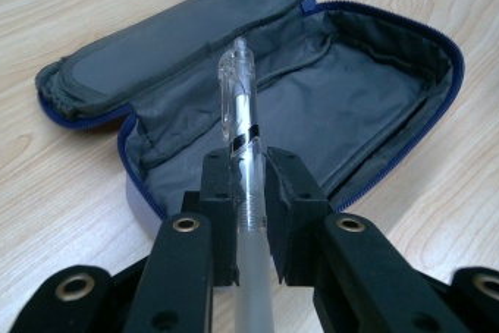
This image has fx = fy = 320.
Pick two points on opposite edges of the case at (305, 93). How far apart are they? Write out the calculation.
Real size ≈ 24.7 cm
Edge pixels: (47, 114), (459, 81)
Size in pixels = √((459 - 47)² + (114 - 81)²) = 413 px
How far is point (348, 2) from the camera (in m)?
0.237
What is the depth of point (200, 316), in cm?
4.9
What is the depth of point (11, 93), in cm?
23.3
